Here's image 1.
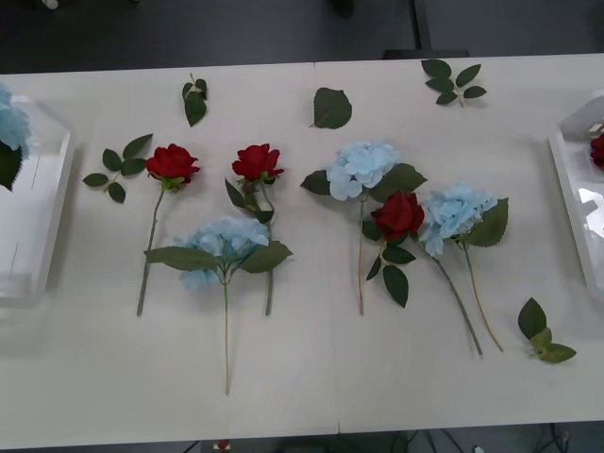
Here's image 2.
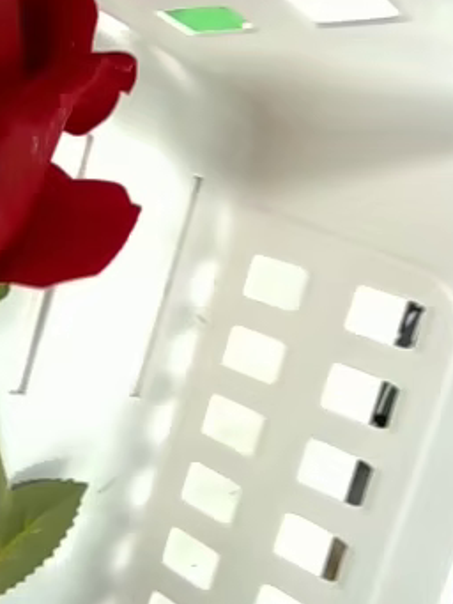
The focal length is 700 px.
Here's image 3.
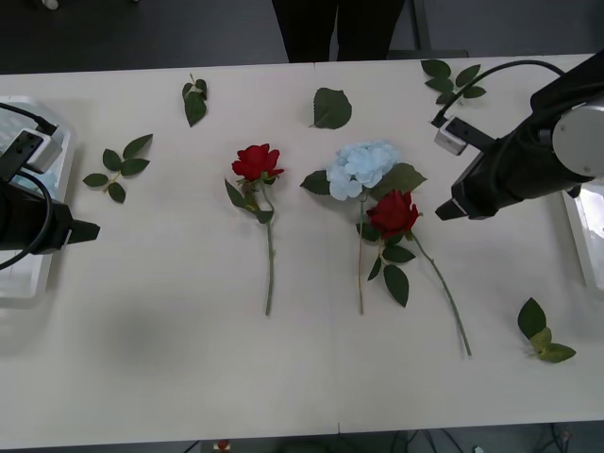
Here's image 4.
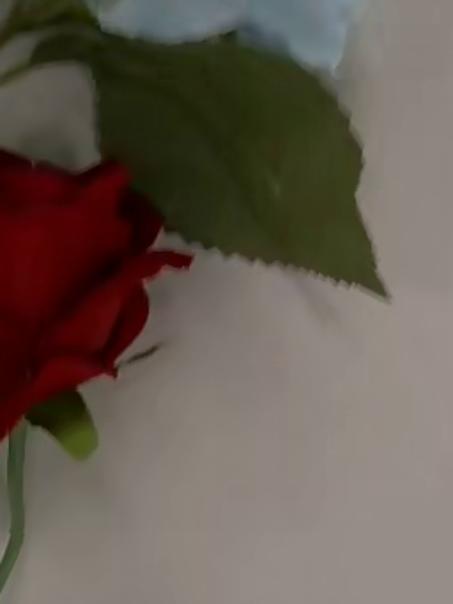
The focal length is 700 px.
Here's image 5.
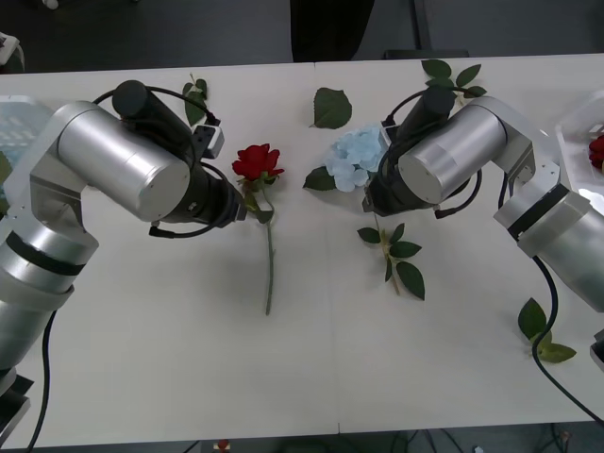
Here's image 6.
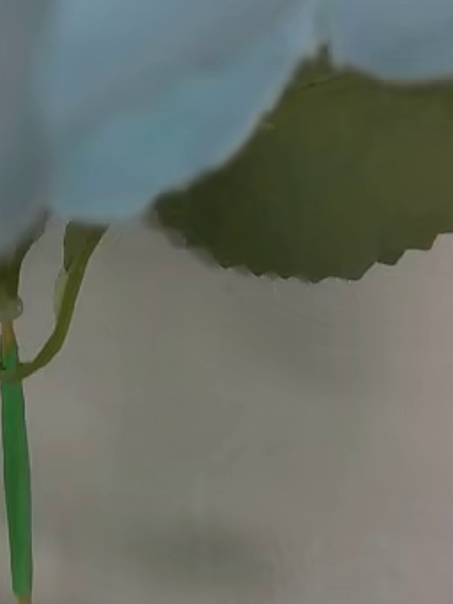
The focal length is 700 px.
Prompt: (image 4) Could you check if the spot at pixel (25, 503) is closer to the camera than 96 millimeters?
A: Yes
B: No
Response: B

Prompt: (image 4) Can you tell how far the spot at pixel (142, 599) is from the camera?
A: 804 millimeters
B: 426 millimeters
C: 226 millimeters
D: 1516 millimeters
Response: C

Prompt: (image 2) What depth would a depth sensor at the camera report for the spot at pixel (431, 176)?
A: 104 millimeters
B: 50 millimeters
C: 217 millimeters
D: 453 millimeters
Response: C

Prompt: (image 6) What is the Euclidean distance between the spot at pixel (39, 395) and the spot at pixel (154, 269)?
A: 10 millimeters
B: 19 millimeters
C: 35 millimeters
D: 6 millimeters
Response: C

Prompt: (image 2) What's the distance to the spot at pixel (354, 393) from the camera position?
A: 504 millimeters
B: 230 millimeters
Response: B

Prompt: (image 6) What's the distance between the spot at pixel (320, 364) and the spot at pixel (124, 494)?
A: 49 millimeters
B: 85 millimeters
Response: A

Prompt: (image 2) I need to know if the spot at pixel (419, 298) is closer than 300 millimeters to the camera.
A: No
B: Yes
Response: B

